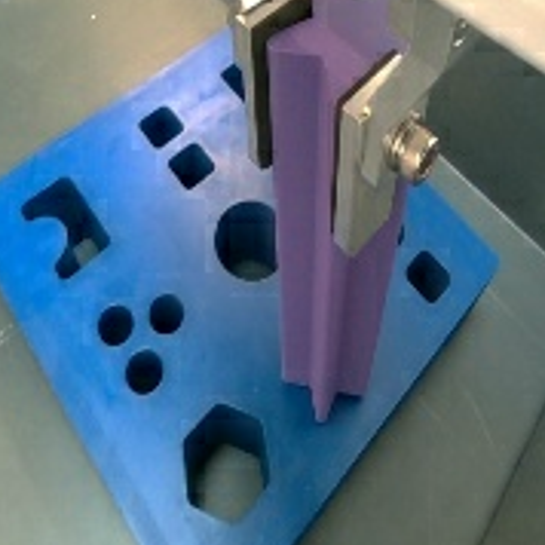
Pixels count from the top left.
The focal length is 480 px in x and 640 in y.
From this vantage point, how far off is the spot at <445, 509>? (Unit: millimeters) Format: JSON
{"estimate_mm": 273}

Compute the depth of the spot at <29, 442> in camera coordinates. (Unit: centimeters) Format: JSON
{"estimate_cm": 27.8}

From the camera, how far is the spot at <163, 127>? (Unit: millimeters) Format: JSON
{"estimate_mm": 328}

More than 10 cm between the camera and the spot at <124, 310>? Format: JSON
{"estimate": true}

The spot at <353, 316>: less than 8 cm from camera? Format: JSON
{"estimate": false}

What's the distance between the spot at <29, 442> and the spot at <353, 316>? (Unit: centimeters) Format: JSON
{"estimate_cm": 20.1}

